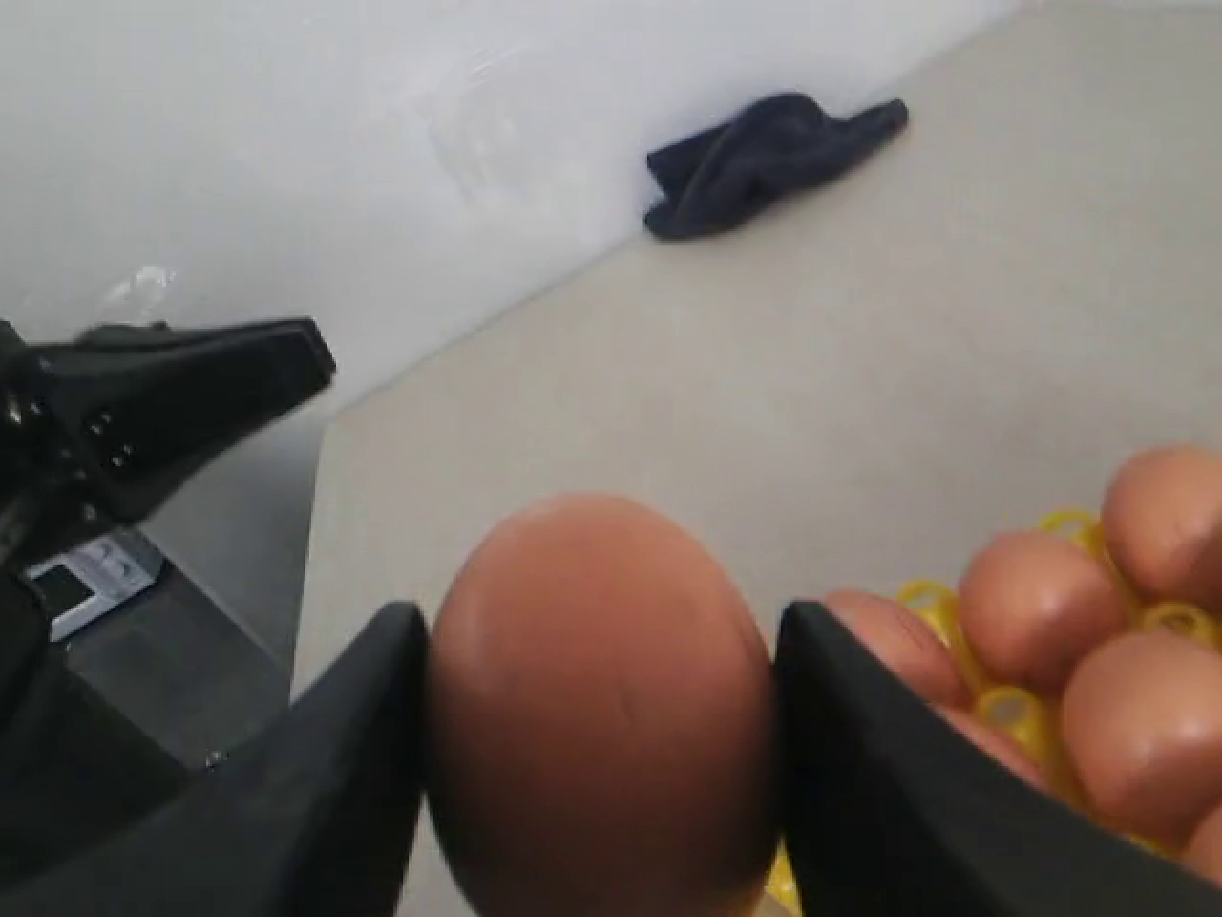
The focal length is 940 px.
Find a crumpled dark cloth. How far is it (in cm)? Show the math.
Location: (764, 159)
Edge pixels: (747, 107), (790, 195)
Size in the image = √((790 - 747)² + (195 - 107)²) = 98 px
Actual size ≈ 7.6 cm
Depth = focal length × actual size / size in the image = 940 × 7.6 / 98 = 72.9 cm
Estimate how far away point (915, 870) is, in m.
0.075
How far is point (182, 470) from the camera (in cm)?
28.9
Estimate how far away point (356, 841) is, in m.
0.086
